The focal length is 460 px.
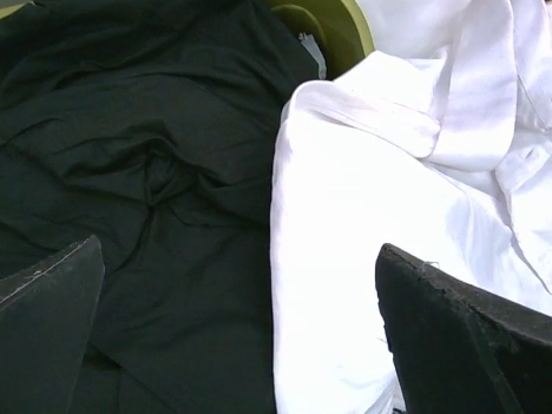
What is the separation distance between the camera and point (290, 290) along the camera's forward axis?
0.264 metres

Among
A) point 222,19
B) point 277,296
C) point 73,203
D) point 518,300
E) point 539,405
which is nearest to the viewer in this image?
point 539,405

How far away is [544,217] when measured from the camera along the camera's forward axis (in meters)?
0.431

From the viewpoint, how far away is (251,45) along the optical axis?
343 mm

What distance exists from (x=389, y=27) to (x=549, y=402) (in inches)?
15.23

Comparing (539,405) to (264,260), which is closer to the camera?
(539,405)

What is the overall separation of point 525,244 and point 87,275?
400 millimetres

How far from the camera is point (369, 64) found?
1.010 feet

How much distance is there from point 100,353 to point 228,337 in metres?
0.077

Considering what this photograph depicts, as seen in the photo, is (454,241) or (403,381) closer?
(403,381)

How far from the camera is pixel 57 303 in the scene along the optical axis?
11.1 centimetres

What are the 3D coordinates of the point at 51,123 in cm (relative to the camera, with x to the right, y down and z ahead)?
(-14.6, -5.4, 28.9)

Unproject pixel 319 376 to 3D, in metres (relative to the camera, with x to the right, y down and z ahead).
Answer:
(0.024, 0.098, 0.272)

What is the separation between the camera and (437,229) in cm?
30.4

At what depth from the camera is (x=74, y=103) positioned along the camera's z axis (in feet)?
0.969

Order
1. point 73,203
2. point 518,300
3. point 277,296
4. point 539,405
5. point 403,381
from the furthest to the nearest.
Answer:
1. point 518,300
2. point 73,203
3. point 277,296
4. point 403,381
5. point 539,405

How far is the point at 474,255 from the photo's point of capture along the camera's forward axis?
0.342 meters

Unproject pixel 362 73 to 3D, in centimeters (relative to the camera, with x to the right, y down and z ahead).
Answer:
(5.6, -8.7, 30.4)

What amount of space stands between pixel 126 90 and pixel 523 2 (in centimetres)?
30.6

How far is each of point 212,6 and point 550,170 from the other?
328 millimetres

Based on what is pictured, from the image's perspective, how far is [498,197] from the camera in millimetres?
422

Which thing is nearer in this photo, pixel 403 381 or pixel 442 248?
pixel 403 381

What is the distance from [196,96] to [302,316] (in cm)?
15.9
